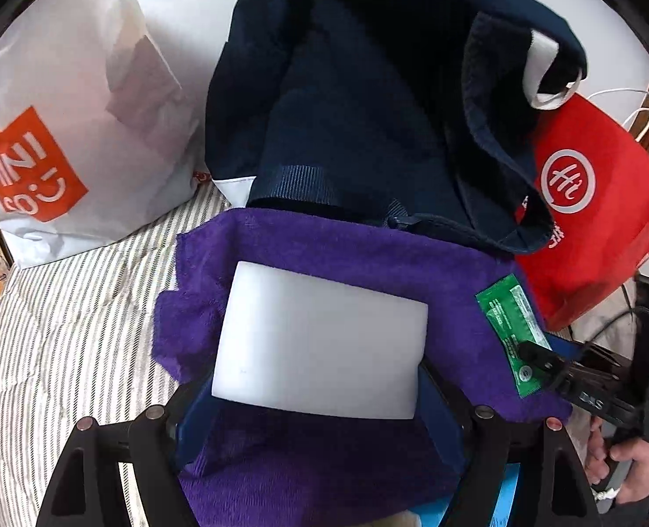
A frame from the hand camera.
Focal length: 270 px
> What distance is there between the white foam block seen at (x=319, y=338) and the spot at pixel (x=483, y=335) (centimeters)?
21.7 cm
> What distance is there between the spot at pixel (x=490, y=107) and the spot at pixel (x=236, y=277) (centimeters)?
25.6 cm
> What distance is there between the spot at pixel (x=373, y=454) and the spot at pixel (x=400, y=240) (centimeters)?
17.1 cm
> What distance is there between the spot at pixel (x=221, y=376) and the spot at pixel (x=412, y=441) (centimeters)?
14.4 cm
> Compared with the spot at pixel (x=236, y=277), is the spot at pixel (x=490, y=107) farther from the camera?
yes
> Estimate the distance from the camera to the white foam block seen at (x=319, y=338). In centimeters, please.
9.2 cm
